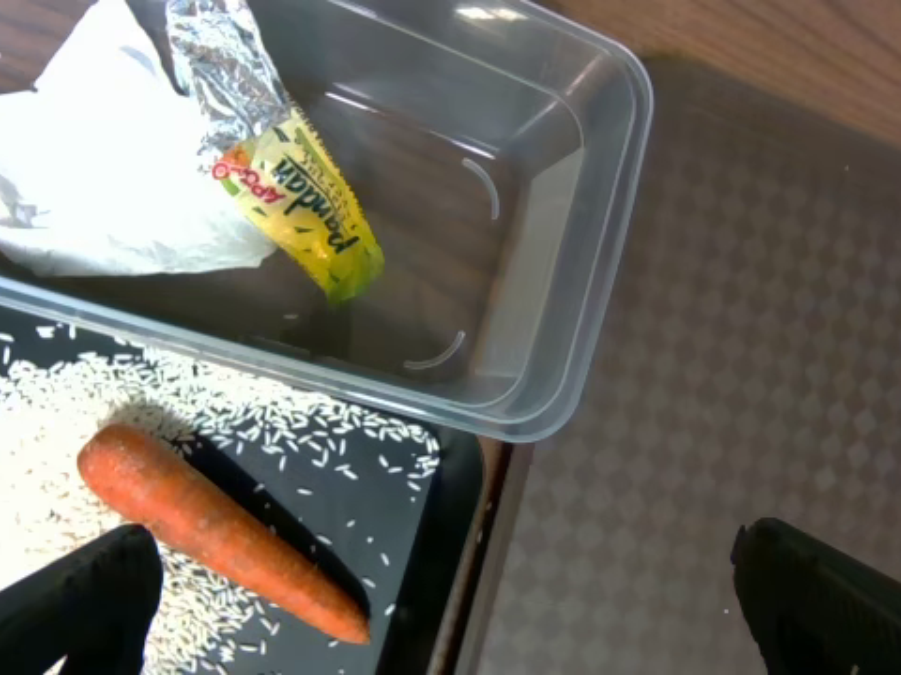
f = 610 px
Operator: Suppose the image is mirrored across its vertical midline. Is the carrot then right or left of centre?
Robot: right
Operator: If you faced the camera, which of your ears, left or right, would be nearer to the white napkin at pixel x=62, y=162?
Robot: right
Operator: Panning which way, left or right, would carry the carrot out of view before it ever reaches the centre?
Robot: right
